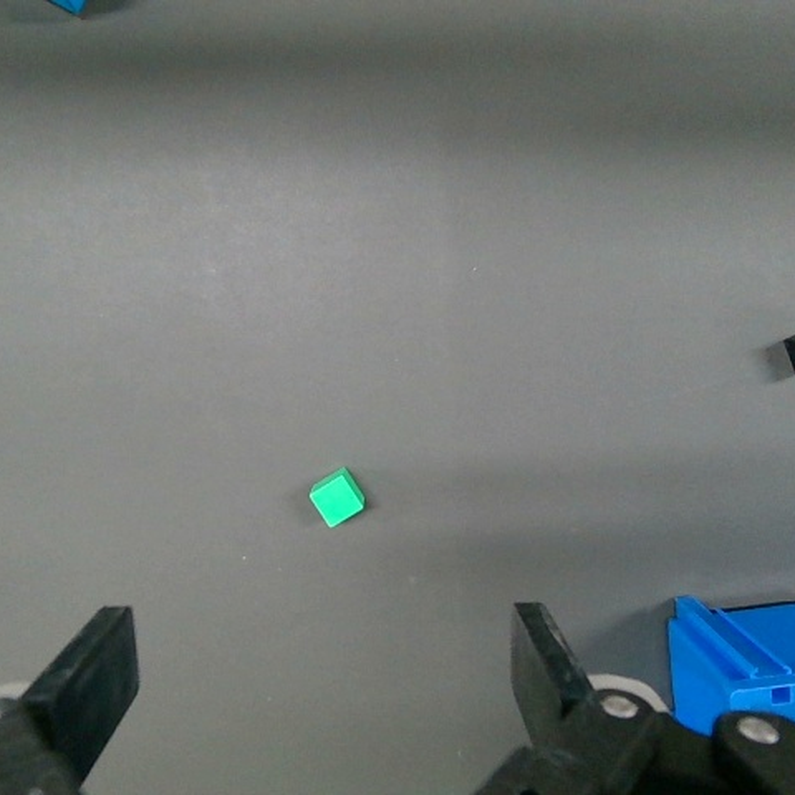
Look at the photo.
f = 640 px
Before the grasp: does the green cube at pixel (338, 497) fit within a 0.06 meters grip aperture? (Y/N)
Y
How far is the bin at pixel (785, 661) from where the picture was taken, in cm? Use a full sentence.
The range from the camera to the bin at pixel (785, 661) is 52.2 centimeters.
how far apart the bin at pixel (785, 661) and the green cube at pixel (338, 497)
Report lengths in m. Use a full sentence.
distance from the bin at pixel (785, 661) to the green cube at pixel (338, 497) is roughly 0.393 meters
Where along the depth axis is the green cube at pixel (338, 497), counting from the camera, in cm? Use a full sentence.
The green cube at pixel (338, 497) lies at roughly 56.9 centimeters from the camera.
